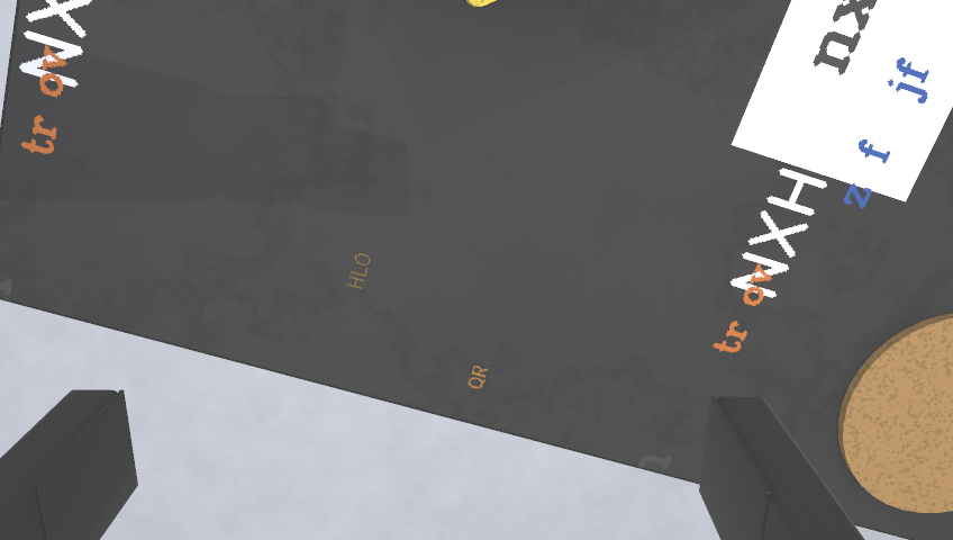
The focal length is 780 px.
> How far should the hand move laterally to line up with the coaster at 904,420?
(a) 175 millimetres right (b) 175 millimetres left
a
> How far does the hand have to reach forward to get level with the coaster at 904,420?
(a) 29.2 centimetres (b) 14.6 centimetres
b
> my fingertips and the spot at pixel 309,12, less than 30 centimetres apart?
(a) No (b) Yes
b
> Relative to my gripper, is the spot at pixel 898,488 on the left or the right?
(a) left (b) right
b
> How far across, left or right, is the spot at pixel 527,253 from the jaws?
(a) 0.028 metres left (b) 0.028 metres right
b
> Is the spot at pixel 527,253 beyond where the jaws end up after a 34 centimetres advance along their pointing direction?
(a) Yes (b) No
b
